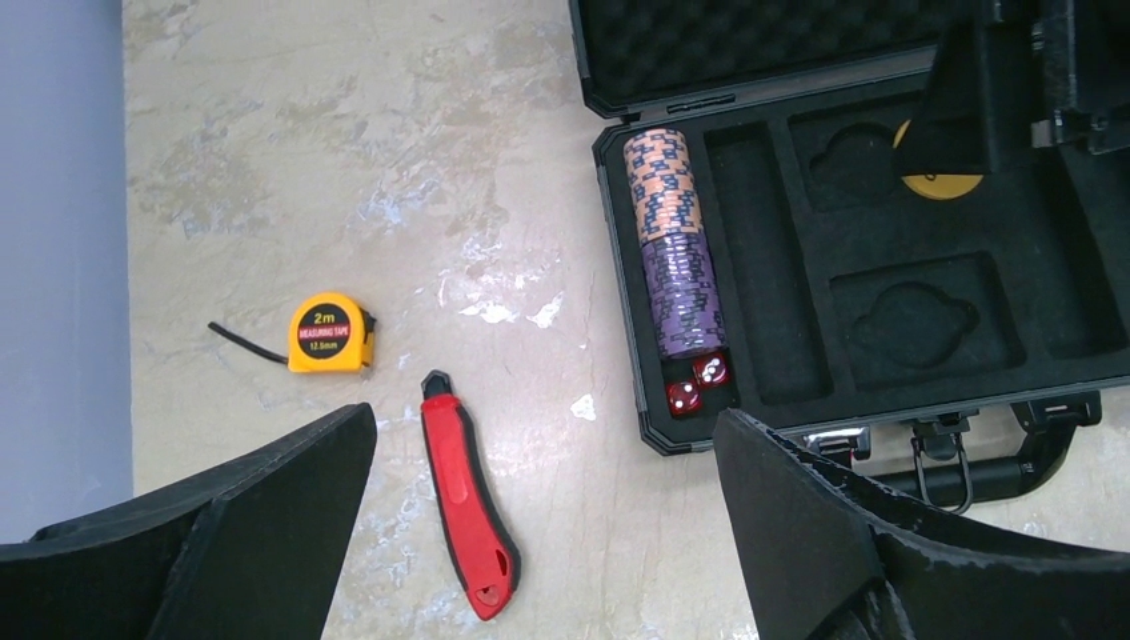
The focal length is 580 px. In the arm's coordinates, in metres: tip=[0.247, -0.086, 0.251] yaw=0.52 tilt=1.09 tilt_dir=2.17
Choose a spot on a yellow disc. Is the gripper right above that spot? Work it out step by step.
Yellow disc: pixel (924, 186)
Going straight down, the gripper lands at: (611, 448)
Offset right in the image ≈ 0.170 m
Offset up in the image ≈ 0.131 m
Image right, in the arm's axes = (cos(yaw), sin(yaw)) = (cos(0.52), sin(0.52)) = (0.868, 0.497)
Image up, in the arm's axes = (-sin(yaw), cos(yaw)) = (-0.497, 0.868)
Move = offset right × image right + offset up × image up = 0.170 × (0.868, 0.497) + 0.131 × (-0.497, 0.868) = (0.082, 0.198) m
Goal = tip + move = (0.247, -0.086) + (0.082, 0.198) = (0.329, 0.112) m
Length of the move = √(0.082² + 0.198²) = 0.214 m
Lined up (within 0.02 m)? 0.214 ≥ 0.02, so no
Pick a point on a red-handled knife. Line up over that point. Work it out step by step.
Red-handled knife: pixel (480, 546)
Going straight down, the gripper lands at: (611, 448)
Offset right in the image ≈ -0.081 m
Offset up in the image ≈ -0.062 m
Image right, in the arm's axes = (cos(yaw), sin(yaw)) = (cos(0.52), sin(0.52)) = (0.868, 0.497)
Image up, in the arm's axes = (-sin(yaw), cos(yaw)) = (-0.497, 0.868)
Move = offset right × image right + offset up × image up = -0.081 × (0.868, 0.497) + (-0.062) × (-0.497, 0.868) = (-0.039, -0.094) m
Goal = tip + move = (0.247, -0.086) + (-0.039, -0.094) = (0.208, -0.180) m
Length of the move = √((-0.039)² + (-0.094)²) = 0.102 m
Already lined up (within 0.02 m)? 0.102 ≥ 0.02, so no
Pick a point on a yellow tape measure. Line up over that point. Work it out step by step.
Yellow tape measure: pixel (331, 340)
Going straight down, the gripper lands at: (611, 448)
Offset right in the image ≈ -0.194 m
Offset up in the image ≈ 0.070 m
Image right, in the arm's axes = (cos(yaw), sin(yaw)) = (cos(0.52), sin(0.52)) = (0.868, 0.497)
Image up, in the arm's axes = (-sin(yaw), cos(yaw)) = (-0.497, 0.868)
Move = offset right × image right + offset up × image up = -0.194 × (0.868, 0.497) + 0.070 × (-0.497, 0.868) = (-0.203, -0.036) m
Goal = tip + move = (0.247, -0.086) + (-0.203, -0.036) = (0.044, -0.122) m
Length of the move = √((-0.203)² + (-0.036)²) = 0.206 m
Already lined up (within 0.02 m)? 0.206 ≥ 0.02, so no
